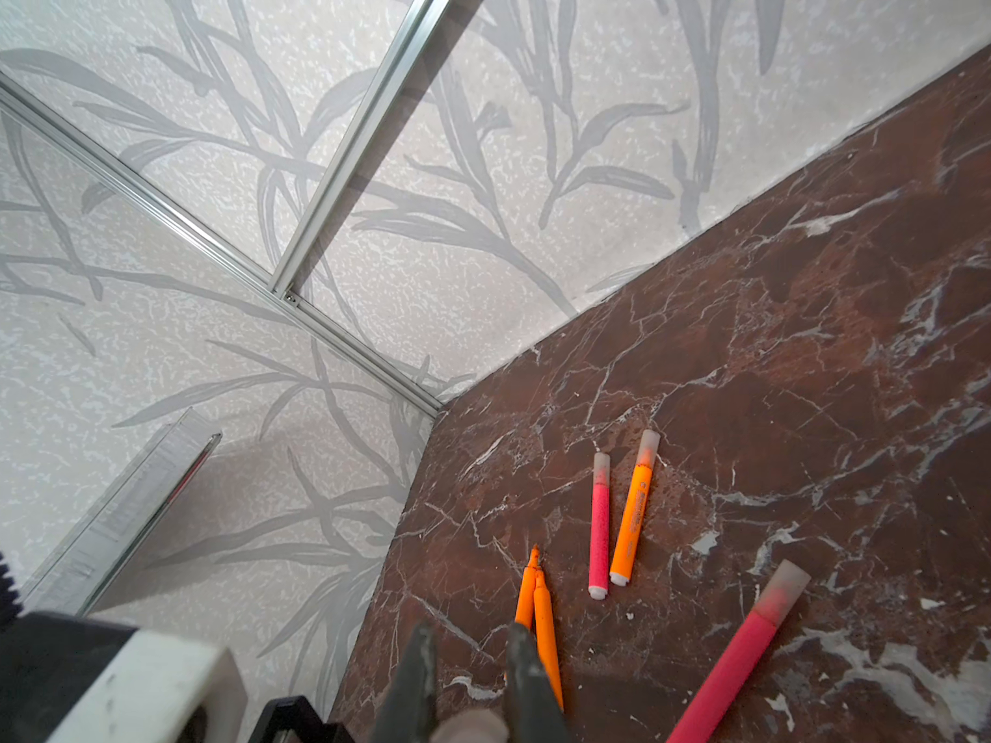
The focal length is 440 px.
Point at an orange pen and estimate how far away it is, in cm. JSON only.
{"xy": [638, 496], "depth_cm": 38.0}
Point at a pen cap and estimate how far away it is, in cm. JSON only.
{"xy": [789, 580], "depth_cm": 26.1}
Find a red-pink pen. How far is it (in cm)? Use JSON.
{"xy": [599, 548], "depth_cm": 38.2}
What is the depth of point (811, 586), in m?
0.259
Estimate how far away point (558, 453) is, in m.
0.522
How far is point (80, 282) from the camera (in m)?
0.673
